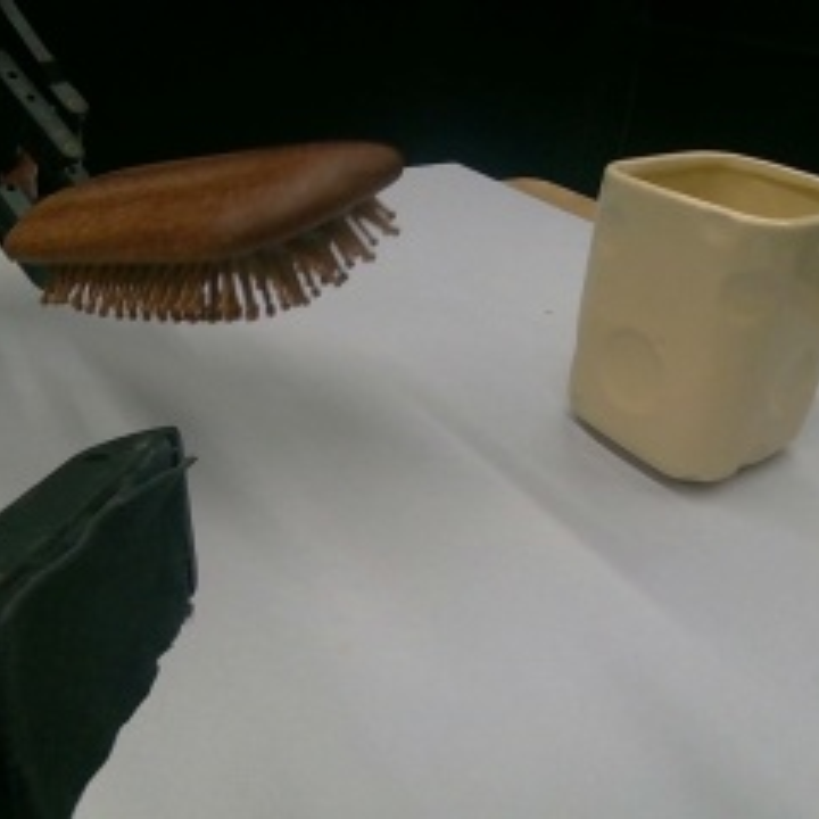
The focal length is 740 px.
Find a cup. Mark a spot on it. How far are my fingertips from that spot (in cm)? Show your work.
Where the fingertips would meet: pixel (518, 452), depth ≈ 11.2 cm
Cup: pixel (728, 233), depth ≈ 23.7 cm
Ahead = object depth − fingertip depth = 23.7 − 11.2 = 12.5 cm
Right of the fingertips ≈ 7.7 cm
Down from the fingertips ≈ -6.3 cm
Total distance = √(ahead² + right² + down²) = √(12.5² + 7.7² + (-6.3)²) = 16.0 cm
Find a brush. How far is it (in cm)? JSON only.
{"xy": [216, 237], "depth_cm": 21.1}
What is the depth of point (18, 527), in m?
0.066
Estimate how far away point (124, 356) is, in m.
0.352
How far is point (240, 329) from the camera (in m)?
0.384
